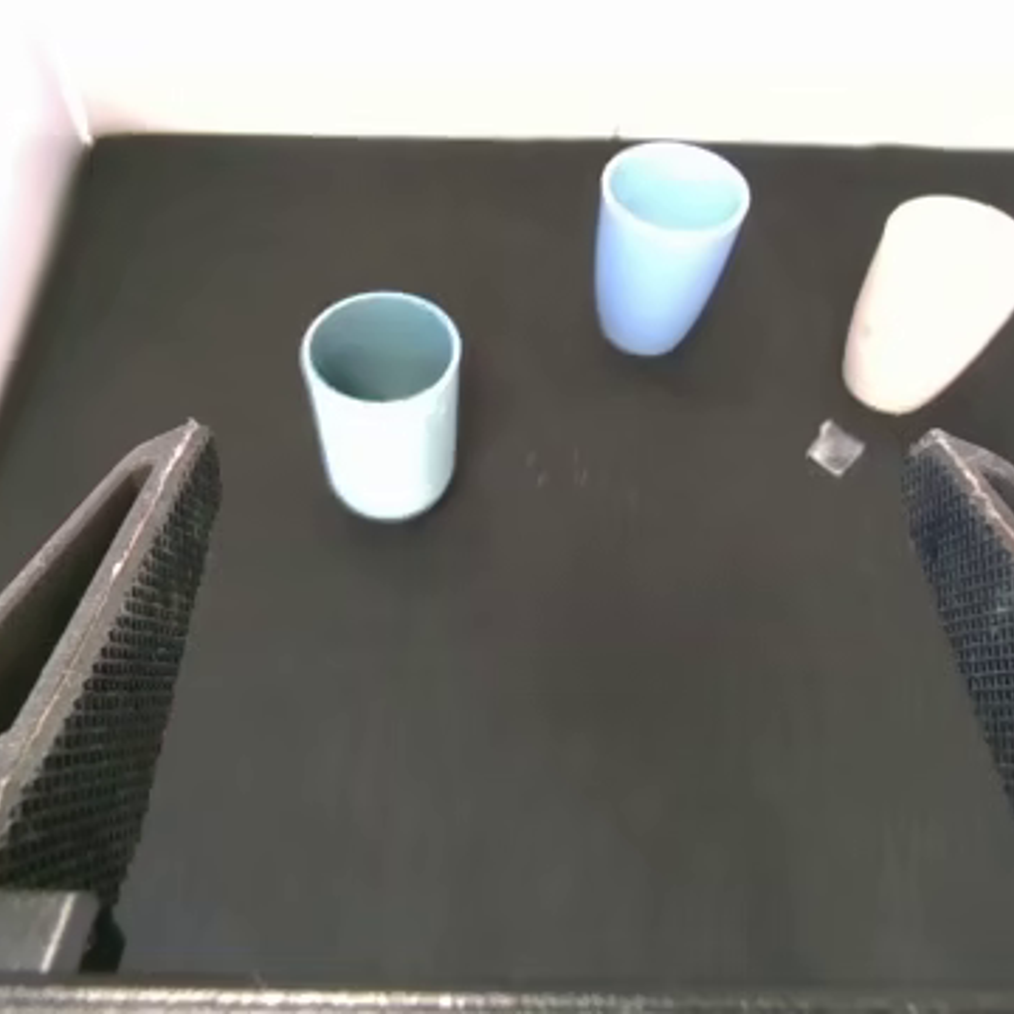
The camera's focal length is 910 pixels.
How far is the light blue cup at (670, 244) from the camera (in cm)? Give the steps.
Actual span ~ 11.5 cm
Opposite edges: (664, 352), (677, 144)
Apparent span = sqrt((677 - 664)**2 + (352 - 144)**2) = 208 px
Depth = focal length * actual span / apparent span = 910 * 11.5 / 208 = 50.3 cm
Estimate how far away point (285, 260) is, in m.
0.604
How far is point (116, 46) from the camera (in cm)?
63.8
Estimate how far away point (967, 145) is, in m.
0.684
